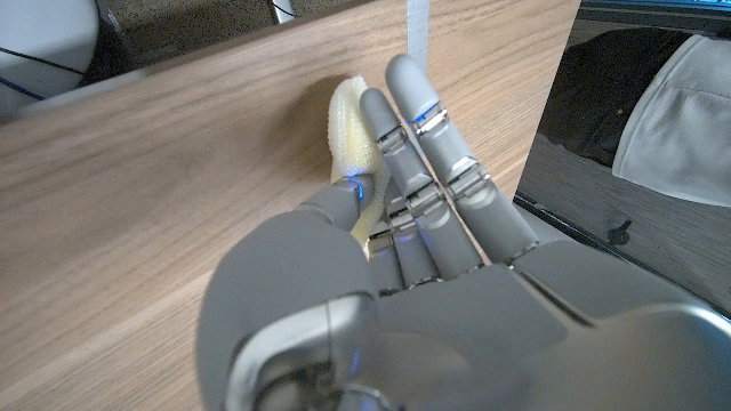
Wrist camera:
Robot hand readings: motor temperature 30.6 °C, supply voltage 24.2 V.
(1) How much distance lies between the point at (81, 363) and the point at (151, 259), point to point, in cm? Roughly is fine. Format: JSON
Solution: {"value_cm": 8}
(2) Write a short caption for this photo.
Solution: Grey robotic hand at work over a table
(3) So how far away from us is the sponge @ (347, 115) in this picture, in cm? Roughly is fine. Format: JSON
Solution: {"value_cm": 13}
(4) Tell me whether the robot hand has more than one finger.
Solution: Yes, the robot hand has several fingers.
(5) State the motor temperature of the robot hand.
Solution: The robot hand's motor temperature is 30.6 °C.
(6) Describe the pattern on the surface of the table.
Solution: The tabletop has a streaky wood-grain pattern.
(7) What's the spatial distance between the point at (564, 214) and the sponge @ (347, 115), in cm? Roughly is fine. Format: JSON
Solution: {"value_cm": 196}
